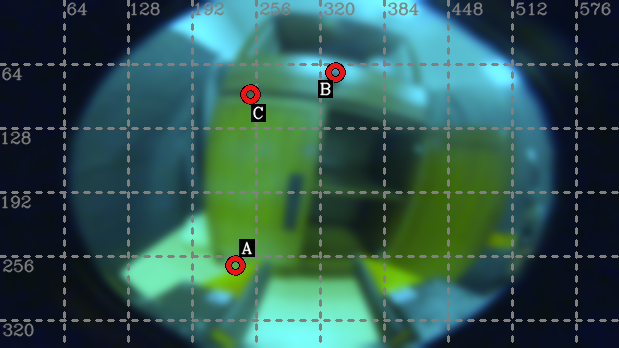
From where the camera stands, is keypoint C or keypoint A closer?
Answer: keypoint C
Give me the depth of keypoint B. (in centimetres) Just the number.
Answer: 31.4
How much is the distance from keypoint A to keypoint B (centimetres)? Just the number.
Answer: 79.5
